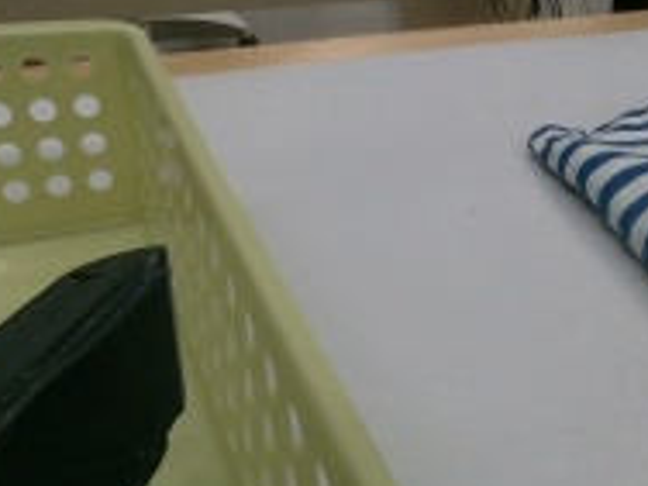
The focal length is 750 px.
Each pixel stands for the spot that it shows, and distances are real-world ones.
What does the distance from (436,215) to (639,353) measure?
0.371ft

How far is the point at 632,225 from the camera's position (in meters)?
0.295

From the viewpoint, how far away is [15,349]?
7.4cm

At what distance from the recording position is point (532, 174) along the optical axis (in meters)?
0.366

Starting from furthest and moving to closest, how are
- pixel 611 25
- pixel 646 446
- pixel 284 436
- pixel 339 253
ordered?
pixel 611 25 > pixel 339 253 > pixel 646 446 > pixel 284 436

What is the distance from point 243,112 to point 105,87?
5.29 inches

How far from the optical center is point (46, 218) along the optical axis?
0.313 meters

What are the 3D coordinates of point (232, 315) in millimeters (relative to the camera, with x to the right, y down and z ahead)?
(-21, 17, 183)

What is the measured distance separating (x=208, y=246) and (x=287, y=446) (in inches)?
2.57

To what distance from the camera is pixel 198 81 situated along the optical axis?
458 millimetres

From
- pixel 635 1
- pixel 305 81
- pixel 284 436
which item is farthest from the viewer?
pixel 635 1

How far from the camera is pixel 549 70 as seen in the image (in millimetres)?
487

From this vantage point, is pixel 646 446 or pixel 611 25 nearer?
pixel 646 446

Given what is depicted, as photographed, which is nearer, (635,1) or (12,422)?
(12,422)

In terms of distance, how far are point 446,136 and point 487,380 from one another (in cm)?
18.7

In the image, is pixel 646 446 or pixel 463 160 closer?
pixel 646 446

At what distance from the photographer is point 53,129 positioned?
0.973 ft

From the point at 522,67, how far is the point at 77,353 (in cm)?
46.2

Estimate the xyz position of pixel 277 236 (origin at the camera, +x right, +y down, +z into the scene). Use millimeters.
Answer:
(-18, -3, 321)

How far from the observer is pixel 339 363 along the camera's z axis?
0.839 feet

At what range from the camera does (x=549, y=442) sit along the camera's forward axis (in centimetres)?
22.4

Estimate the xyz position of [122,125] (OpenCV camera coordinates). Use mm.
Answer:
(-76, -45, 303)

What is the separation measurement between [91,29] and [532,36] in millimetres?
423
